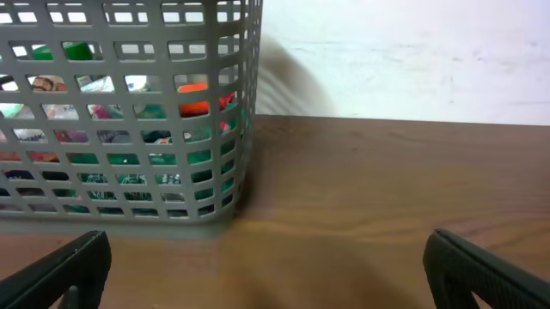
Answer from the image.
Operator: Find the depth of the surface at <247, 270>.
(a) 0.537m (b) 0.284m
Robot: b
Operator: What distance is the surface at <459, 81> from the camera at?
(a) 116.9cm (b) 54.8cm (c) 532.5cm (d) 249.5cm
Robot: b
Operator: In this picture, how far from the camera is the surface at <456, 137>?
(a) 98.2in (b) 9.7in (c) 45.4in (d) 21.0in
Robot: d
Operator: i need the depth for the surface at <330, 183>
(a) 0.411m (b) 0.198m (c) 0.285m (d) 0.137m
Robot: a
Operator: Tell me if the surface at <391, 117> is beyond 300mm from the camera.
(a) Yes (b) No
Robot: a
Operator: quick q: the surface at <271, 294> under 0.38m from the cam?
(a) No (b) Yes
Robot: b
